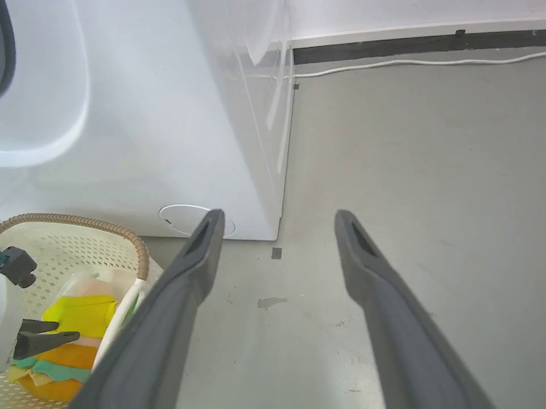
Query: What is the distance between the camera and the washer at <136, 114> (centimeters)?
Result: 24.1cm
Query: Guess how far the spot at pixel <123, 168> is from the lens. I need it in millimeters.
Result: 315mm
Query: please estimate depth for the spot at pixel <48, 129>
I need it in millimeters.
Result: 300mm
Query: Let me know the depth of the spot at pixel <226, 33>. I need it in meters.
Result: 0.212m
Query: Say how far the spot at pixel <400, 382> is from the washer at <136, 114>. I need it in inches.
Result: 10.3in
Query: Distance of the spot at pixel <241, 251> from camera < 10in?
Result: No
